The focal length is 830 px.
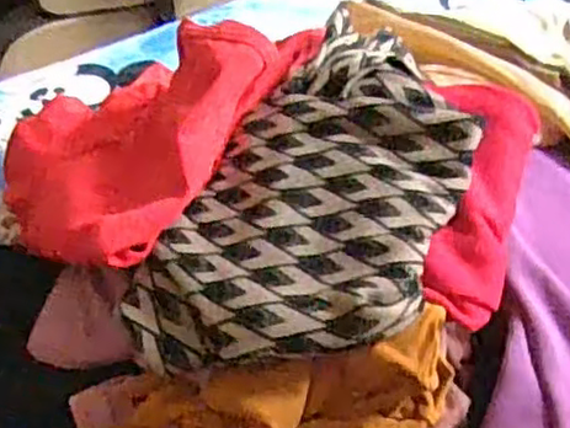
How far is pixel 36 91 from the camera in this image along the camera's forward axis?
0.949 metres

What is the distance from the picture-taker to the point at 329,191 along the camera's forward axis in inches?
23.91

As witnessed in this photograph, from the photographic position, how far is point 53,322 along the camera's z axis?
707 millimetres

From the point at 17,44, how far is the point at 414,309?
1.092 m

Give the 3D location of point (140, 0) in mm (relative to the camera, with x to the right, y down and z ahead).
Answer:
(-260, -387, 1504)

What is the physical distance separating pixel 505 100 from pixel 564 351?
197 millimetres

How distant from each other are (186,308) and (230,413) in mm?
81

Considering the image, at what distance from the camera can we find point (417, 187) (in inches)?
23.87

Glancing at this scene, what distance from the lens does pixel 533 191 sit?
0.672 meters

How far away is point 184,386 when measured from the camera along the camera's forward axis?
60.4 centimetres

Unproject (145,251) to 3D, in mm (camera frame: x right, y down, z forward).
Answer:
(-102, 28, 612)

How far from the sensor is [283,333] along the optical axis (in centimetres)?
55.3

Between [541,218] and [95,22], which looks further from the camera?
[95,22]

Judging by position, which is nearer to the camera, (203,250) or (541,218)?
(203,250)

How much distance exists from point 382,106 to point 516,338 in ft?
0.662

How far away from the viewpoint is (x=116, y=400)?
645 mm

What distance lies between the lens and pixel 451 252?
1.995 ft

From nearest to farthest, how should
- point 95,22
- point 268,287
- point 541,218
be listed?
point 268,287 < point 541,218 < point 95,22

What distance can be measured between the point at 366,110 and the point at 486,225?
0.126 metres

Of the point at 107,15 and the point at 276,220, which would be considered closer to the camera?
the point at 276,220

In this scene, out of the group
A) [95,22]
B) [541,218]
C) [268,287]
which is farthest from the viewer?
[95,22]

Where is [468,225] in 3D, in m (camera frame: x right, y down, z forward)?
(0.138, 0.009, 0.615)

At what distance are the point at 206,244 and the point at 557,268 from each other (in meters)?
0.278
